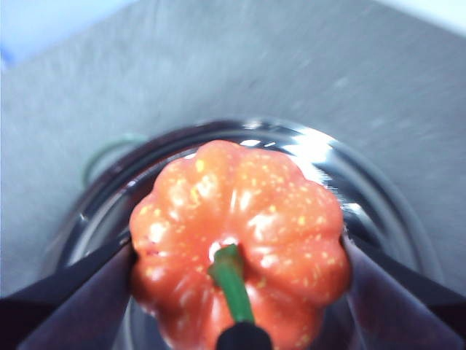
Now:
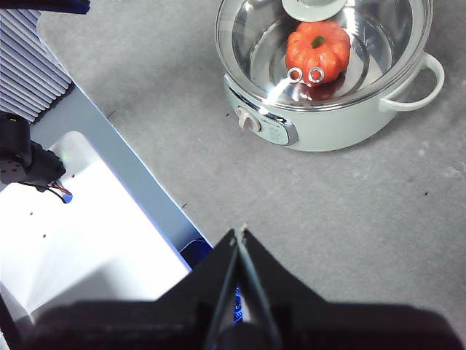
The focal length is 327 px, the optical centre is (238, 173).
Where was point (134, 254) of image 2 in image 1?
out of view
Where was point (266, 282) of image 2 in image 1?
on the gripper
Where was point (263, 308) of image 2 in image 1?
on the gripper
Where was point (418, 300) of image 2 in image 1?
out of view
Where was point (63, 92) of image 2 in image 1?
out of view
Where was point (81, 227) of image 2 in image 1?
out of view
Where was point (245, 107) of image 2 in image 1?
out of view
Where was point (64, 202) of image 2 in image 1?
out of view
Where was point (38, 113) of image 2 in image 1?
out of view
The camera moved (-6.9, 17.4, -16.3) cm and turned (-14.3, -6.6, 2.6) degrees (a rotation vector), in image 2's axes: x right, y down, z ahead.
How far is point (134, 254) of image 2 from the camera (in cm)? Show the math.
Same point in image 1: out of view, so can't triangulate
Estimated depth: about 47.8 cm
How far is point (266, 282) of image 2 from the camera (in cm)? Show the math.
Same point in image 1: it moves with the camera, so can't triangulate
Estimated depth: about 8.8 cm
